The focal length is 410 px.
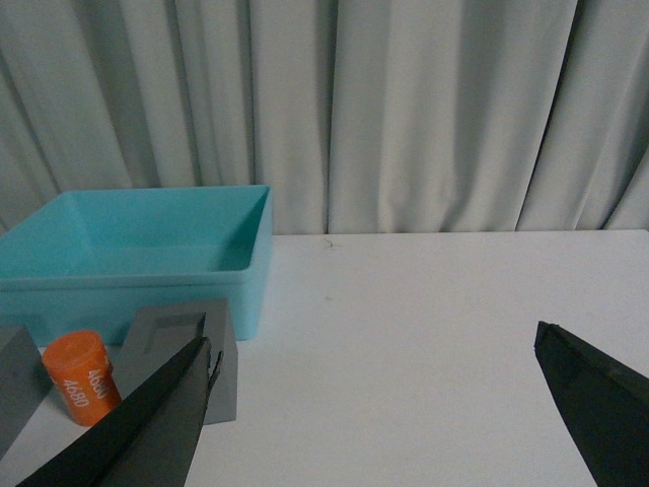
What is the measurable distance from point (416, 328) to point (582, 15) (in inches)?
17.57

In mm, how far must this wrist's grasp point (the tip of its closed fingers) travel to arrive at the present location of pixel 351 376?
354

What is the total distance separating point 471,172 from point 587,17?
0.239 metres

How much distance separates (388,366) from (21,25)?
612mm

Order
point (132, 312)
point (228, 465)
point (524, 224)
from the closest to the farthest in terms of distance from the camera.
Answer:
point (228, 465)
point (132, 312)
point (524, 224)

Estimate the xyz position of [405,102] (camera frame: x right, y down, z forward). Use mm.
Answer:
(115, -208, 577)

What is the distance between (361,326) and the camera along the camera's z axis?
1.650 ft

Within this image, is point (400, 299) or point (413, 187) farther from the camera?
point (413, 187)

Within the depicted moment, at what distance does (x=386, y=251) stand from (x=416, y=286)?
99mm

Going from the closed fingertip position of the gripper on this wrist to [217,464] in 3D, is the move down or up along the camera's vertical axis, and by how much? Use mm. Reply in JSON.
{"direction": "down", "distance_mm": 167}

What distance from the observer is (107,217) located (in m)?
0.634

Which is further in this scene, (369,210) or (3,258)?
(369,210)

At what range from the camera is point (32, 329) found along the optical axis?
0.452m

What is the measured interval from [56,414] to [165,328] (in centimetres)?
13.8

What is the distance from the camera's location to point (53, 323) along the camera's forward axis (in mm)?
447

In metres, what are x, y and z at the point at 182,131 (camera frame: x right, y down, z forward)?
(-0.211, -0.173, 0.594)

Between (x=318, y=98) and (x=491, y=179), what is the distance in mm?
298

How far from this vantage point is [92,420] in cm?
37.8

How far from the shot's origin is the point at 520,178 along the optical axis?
63.1 centimetres

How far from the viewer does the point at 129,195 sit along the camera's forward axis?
0.616 m

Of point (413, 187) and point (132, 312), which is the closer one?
point (132, 312)

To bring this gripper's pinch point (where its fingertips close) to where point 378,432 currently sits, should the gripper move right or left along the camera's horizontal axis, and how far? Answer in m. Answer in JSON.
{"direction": "right", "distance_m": 0.042}

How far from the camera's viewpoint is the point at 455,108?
590 mm

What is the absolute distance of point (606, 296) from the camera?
546 mm

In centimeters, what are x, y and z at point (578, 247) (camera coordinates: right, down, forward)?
(41.6, -0.2, 65.8)

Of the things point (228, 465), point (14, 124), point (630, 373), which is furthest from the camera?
point (14, 124)

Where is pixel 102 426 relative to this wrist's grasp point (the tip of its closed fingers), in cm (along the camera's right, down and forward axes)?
(-4.7, 0.9, -3.1)
